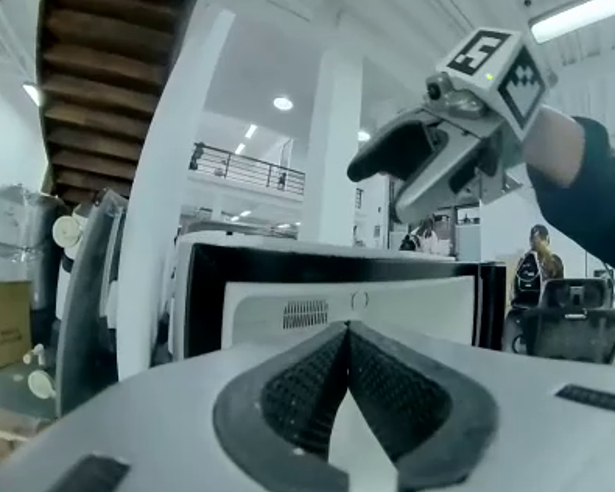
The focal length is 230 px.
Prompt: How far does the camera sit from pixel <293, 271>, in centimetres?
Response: 16.9

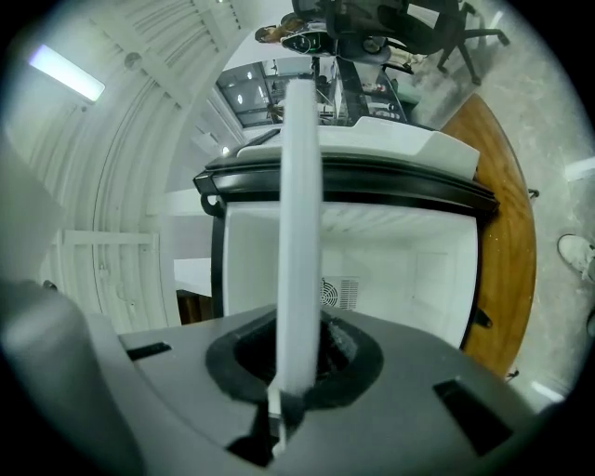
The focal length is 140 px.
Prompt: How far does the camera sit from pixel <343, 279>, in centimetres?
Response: 34.7

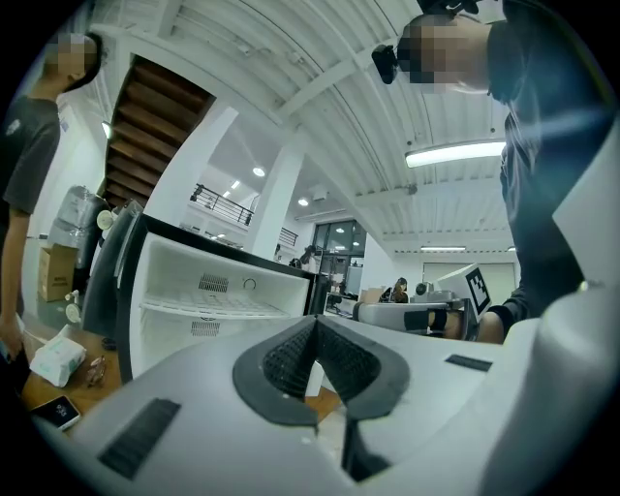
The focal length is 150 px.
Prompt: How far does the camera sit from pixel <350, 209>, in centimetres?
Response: 273.6

